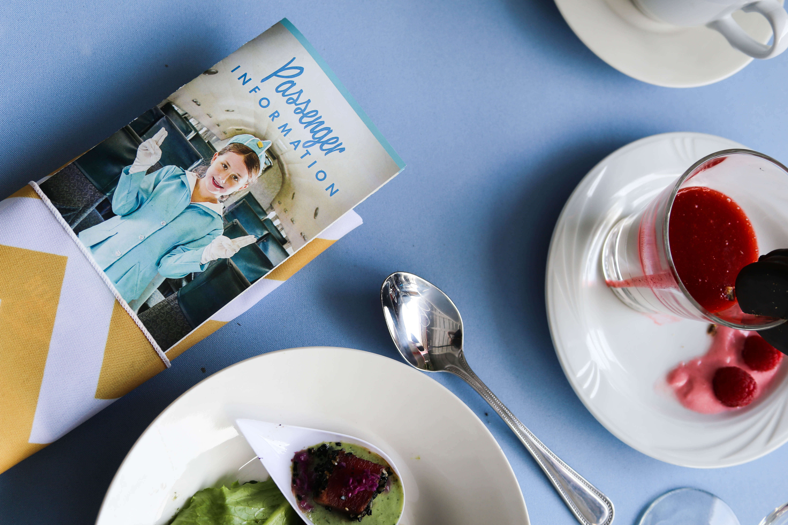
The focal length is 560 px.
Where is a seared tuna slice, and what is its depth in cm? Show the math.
Position in the image: (349, 484)
Edge pixels: (315, 489), (388, 479)
Size in the image = √((388 - 315)² + (489 - 479)²) = 74 px
True size ≈ 3.5 cm
Distance = focal length × true size / size in the image = 560 × 3.5 / 74 = 26.5 cm
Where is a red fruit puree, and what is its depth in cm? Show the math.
Position in the image: (709, 245)
Edge pixels: (701, 186), (720, 311)
Size in the image = √((720 - 701)² + (311 - 186)²) = 126 px
True size ≈ 5.9 cm
Distance = focal length × true size / size in the image = 560 × 5.9 / 126 = 26.2 cm
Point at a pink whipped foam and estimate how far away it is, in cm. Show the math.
Position in the image: (705, 368)
Edge pixels: (676, 397), (753, 334)
Size in the image = √((753 - 676)² + (397 - 334)²) = 99 px
True size ≈ 5.3 cm
Distance = focal length × true size / size in the image = 560 × 5.3 / 99 = 30.0 cm
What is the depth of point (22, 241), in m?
0.24
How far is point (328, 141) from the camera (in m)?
0.27
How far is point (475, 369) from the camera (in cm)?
30.2
